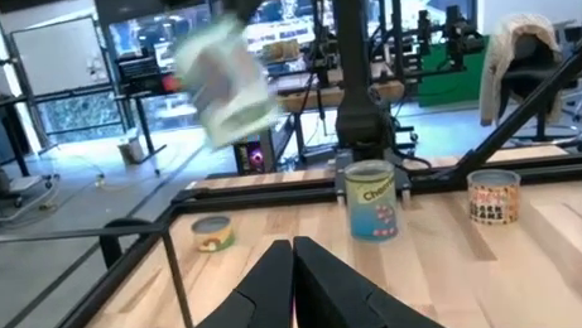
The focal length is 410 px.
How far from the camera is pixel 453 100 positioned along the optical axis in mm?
3805

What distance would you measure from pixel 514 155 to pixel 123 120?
4379 millimetres

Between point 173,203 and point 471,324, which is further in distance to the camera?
point 173,203

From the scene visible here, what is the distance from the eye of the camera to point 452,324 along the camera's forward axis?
407 millimetres

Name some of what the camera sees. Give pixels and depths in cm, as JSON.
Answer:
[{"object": "blurred can", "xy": [221, 80], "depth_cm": 29.7}, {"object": "worktop", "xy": [551, 283], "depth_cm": 44.9}]

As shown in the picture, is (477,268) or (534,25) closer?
(477,268)

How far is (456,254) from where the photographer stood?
1.726 feet

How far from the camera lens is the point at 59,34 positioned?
4.37 metres

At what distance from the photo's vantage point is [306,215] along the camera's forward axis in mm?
696

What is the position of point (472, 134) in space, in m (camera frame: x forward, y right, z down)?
(3.322, 1.395, -0.224)

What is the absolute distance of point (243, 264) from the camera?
1.854 feet

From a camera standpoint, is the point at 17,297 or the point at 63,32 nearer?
the point at 17,297

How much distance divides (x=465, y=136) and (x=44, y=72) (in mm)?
4379

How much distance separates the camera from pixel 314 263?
88 millimetres

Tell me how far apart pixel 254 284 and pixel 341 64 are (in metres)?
0.62

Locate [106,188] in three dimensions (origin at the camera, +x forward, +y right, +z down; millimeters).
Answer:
(3672, -1730, 229)

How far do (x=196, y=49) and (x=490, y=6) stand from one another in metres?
4.24

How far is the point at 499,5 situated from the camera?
387.8cm
